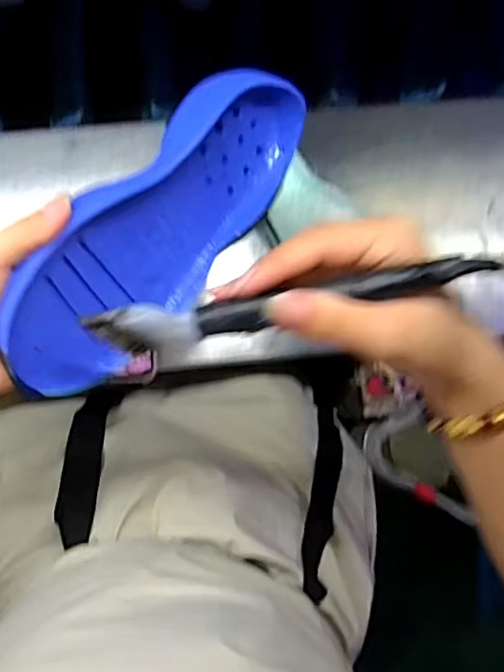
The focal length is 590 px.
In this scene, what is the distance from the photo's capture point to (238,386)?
597 millimetres

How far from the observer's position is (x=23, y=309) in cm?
27.7

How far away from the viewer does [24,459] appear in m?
0.50

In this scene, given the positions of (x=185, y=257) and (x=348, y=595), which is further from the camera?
(x=348, y=595)

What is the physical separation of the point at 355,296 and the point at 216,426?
308 millimetres

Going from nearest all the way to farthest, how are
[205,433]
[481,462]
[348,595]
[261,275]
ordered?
[261,275] → [481,462] → [348,595] → [205,433]

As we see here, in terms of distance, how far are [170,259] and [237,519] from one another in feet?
0.65

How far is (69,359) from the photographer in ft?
1.00

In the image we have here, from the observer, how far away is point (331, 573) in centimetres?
47.5

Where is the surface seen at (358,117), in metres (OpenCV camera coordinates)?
(0.102, -0.220, 0.618)

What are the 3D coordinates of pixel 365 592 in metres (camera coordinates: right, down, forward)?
(0.087, 0.208, 0.500)

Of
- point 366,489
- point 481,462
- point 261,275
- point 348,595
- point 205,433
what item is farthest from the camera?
point 366,489

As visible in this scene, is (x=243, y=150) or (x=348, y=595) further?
(x=348, y=595)

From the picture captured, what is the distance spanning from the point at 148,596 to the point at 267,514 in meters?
0.17

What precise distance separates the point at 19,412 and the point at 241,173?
35.6cm

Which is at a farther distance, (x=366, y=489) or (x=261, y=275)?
(x=366, y=489)

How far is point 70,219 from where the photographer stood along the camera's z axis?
11.16 inches

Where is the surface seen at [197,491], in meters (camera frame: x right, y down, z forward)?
(-0.042, 0.115, 0.433)

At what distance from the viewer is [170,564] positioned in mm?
342

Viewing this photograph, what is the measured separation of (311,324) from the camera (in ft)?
0.82

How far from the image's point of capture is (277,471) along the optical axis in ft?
1.73

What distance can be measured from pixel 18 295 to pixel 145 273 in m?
0.08

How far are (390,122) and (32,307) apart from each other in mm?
466
